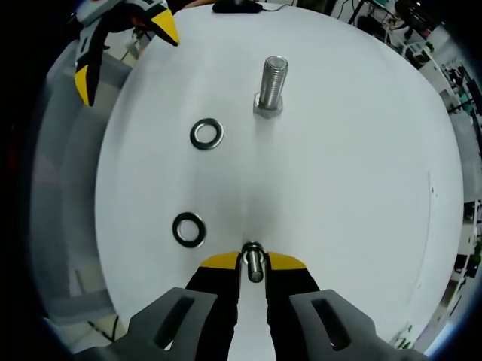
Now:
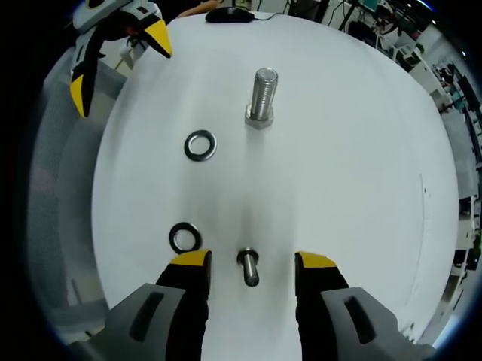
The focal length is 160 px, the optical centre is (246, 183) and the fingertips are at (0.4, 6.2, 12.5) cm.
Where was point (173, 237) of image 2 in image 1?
[177, 228]
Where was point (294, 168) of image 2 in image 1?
[302, 159]
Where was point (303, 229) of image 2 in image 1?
[308, 224]
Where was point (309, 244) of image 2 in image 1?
[313, 240]
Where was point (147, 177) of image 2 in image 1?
[151, 166]
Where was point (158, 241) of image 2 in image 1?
[162, 232]
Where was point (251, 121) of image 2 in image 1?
[259, 110]
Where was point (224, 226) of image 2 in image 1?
[230, 218]
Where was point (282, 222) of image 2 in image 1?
[288, 216]
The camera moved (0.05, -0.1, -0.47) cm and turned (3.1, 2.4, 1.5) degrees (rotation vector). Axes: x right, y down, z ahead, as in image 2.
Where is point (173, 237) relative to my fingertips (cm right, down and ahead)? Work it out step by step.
Match in image 1: (177, 228)
Lens distortion: too large to triangulate
Estimated depth ≈ 14.3 cm
Right of the camera ≈ -7.4 cm
Down from the camera ≈ 5.4 cm
Offset = (right, down, depth) − fingertips = (-7.4, 5.4, 14.3) − (0.4, 6.2, 12.5) = (-7.8, -0.8, 1.8) cm
Between the fingers? no
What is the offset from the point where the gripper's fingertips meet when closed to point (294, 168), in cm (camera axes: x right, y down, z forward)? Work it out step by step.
Match in image 1: (302, 159)
Lens distortion: small
With the camera's turn undone = (302, 159) rotated by (-3.1, -2.4, -1.5) degrees = (294, 167)
Parallax in y = 167 − 168 = -1 px, too small to triangulate
Estimated depth ≈ 16.1 cm
Right of the camera = (x − centre x) × depth ÷ focal length = (294 − 246) × 16.1 ÷ 160 = 4.8 cm
Down from the camera = (y − centre y) × depth ÷ focal length = (168 − 183) × 16.1 ÷ 160 = -1.5 cm
Offset = (right, down, depth) − fingertips = (4.8, -1.5, 16.1) − (0.4, 6.2, 12.5) = (4.4, -7.7, 3.6) cm
Between the fingers? no
